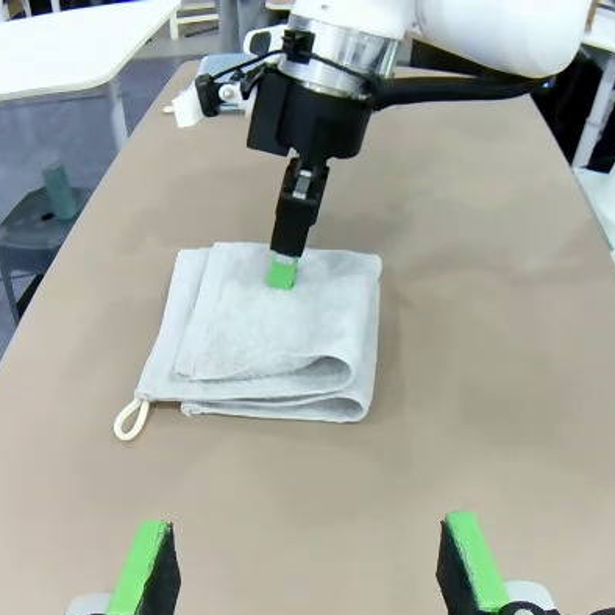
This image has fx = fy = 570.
<question>Judging by the image, how wide do you think the towel is?</question>
<answer>Approximately 184 mm</answer>
<question>In this picture, how far from the camera is the towel?</question>
<answer>Approximately 461 mm</answer>
